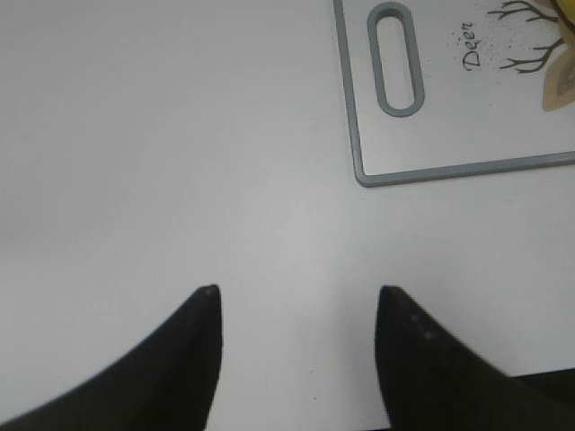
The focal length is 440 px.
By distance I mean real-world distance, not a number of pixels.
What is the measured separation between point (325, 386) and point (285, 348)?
4.4 cm

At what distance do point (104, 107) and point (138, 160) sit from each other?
6.8cm

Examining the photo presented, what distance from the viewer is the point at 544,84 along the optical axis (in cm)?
37.4

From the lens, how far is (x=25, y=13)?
1.557ft

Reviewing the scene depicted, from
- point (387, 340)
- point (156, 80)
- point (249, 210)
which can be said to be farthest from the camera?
point (156, 80)

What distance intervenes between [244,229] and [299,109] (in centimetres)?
12.2

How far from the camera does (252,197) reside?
401mm

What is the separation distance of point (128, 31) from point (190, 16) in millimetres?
65

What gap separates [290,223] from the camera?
391mm

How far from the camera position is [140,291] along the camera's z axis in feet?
1.312

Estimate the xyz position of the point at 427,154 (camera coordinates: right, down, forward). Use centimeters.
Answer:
(11.7, -4.0, 37.9)

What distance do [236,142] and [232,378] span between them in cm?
20.8

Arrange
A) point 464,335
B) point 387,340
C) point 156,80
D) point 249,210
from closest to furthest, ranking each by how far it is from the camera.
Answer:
1. point 387,340
2. point 464,335
3. point 249,210
4. point 156,80

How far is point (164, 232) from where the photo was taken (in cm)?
40.7

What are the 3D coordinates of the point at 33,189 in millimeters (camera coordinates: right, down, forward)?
(-250, -11, 435)

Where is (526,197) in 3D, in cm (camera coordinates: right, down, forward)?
(19.4, -0.4, 36.6)

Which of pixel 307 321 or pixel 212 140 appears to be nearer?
pixel 307 321

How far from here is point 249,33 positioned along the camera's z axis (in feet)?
1.413

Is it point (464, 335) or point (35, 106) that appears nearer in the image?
point (464, 335)

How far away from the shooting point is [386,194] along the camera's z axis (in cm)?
38.3

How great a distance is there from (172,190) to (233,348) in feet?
0.502

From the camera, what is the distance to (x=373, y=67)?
15.77 inches

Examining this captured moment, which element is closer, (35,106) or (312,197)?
(312,197)
